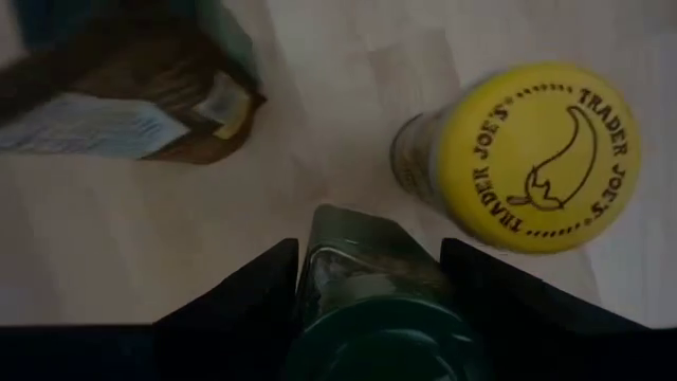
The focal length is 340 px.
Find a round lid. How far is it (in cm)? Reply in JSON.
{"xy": [540, 155], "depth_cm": 8.1}
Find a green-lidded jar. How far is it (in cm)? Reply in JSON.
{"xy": [386, 332], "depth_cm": 6.6}
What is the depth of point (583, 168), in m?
0.082
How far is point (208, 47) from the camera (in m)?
0.107
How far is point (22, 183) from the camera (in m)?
0.197
